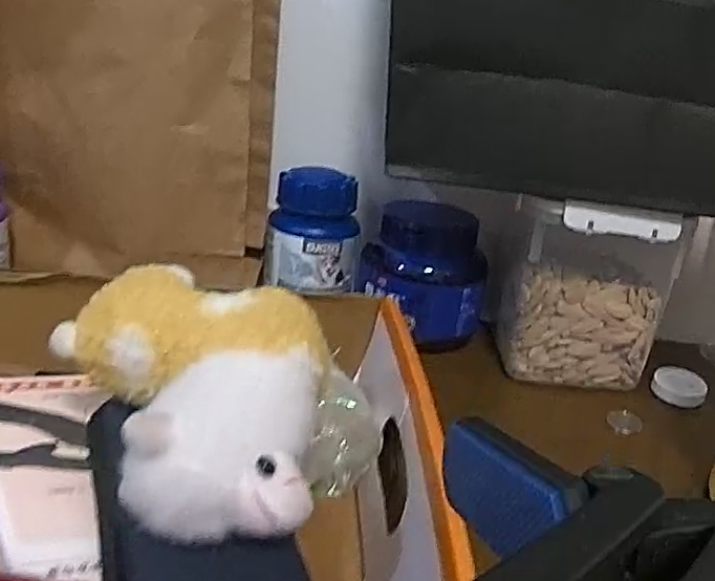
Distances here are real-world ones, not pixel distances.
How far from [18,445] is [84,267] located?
21.4 cm

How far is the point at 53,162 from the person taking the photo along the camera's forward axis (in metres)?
0.488

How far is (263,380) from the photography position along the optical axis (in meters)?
0.263

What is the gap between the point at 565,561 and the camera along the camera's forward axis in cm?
7.6

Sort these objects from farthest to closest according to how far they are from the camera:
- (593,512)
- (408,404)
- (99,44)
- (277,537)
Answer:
(99,44) > (408,404) > (277,537) > (593,512)

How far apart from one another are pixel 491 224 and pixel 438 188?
0.054 metres

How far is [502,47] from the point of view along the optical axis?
1.351 feet

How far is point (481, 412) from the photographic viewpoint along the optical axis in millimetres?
458

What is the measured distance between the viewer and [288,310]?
0.982 feet

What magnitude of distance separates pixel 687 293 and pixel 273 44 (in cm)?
36.2

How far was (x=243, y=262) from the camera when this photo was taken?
20.10 inches

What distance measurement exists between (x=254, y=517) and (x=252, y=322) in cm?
8.0

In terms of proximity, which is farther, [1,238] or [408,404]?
[1,238]

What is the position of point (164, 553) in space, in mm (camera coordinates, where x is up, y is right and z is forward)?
(-86, -60, 238)

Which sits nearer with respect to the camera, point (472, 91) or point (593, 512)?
point (593, 512)

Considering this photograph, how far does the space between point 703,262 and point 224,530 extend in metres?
0.462

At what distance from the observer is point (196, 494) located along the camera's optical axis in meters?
0.229

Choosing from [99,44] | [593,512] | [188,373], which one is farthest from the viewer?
[99,44]

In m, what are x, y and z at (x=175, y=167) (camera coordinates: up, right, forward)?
(0.078, -0.114, 0.478)

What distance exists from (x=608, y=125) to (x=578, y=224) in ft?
0.194

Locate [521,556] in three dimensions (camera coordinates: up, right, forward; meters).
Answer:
(-0.027, 0.018, 0.077)

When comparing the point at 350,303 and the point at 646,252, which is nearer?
the point at 350,303

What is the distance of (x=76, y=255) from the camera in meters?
0.504
